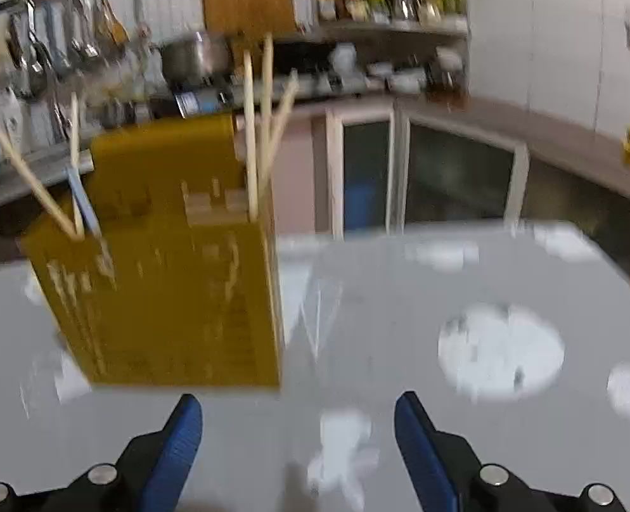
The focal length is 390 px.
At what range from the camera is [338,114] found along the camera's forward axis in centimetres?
127.8

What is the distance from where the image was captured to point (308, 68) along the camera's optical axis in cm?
132.8

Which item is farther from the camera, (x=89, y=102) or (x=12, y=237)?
(x=89, y=102)

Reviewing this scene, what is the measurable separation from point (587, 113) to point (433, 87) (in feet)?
2.447

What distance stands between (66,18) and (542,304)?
1.593 metres

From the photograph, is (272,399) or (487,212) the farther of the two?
(487,212)

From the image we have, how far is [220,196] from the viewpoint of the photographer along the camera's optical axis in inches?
10.39

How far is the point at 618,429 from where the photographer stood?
0.651 ft

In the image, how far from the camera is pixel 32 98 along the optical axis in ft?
3.532

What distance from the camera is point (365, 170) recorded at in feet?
4.819

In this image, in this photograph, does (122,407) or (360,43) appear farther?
(360,43)

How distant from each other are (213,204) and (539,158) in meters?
1.088

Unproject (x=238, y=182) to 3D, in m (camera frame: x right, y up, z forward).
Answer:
(-0.051, 0.050, 0.259)

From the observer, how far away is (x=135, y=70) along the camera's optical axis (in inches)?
50.50

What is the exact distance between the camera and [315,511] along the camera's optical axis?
0.584 ft

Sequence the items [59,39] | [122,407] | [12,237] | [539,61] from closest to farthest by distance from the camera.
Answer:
[122,407] → [12,237] → [59,39] → [539,61]

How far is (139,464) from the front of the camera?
0.073 m

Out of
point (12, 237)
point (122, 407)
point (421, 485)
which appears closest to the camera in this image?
point (421, 485)

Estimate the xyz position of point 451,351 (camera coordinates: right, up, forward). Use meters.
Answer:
(0.105, -0.071, 0.279)

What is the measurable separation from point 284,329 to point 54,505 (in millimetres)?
251

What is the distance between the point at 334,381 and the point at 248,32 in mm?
1652

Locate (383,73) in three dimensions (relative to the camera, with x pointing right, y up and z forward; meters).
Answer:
(0.344, 0.909, 1.767)

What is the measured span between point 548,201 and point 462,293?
0.978m
